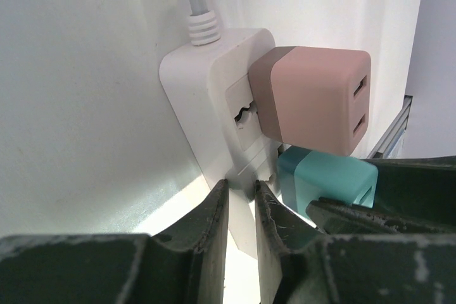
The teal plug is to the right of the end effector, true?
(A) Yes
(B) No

A

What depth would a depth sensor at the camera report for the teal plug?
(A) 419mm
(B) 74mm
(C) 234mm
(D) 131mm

D

